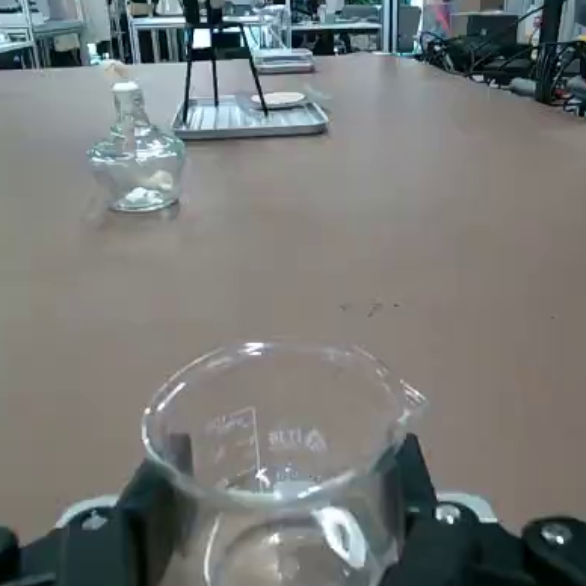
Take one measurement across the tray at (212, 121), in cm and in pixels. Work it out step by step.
True span ≈ 20.3 cm
Edges: (172, 119), (323, 113)
Span in pixels = √((323 - 172)² + (119 - 113)²) = 151 px
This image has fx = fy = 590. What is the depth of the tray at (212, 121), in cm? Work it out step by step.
Distance = focal length × true span / span in pixels = 590 × 20.3 / 151 = 79.3 cm
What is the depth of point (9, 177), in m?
0.577
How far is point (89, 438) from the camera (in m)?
0.227
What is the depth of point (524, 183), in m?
0.524
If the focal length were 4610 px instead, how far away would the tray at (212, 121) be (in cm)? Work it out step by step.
Distance = focal length × true span / span in pixels = 4610 × 20.3 / 151 = 619.8 cm
